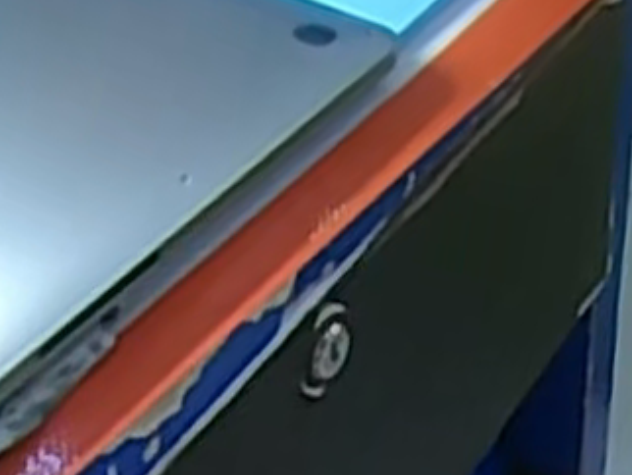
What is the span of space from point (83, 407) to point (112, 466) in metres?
0.02

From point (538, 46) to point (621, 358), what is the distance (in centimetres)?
96.0

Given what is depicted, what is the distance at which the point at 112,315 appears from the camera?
0.41 metres

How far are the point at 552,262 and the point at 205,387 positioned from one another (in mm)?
301

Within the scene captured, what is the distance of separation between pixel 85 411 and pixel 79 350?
1.7 cm

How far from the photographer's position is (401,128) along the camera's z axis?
481 mm

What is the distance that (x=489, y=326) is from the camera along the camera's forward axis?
66.4cm

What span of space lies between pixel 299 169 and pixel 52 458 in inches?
4.87

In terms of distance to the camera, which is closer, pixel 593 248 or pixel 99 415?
pixel 99 415

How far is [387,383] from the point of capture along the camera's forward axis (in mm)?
619

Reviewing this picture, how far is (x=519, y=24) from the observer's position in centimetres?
53.5

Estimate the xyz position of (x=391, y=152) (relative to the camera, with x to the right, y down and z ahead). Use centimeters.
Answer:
(2.5, -2.9, 47.9)

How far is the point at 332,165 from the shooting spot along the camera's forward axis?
18.33 inches

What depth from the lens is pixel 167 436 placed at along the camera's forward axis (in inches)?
16.68

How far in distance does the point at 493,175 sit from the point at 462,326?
0.232 feet

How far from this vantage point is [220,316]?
43.2cm

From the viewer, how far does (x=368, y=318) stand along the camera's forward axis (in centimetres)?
62.0

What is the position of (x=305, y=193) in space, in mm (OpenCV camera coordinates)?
(-3, -14, 458)

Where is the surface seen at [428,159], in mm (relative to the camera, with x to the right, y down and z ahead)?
(40, -28, 507)
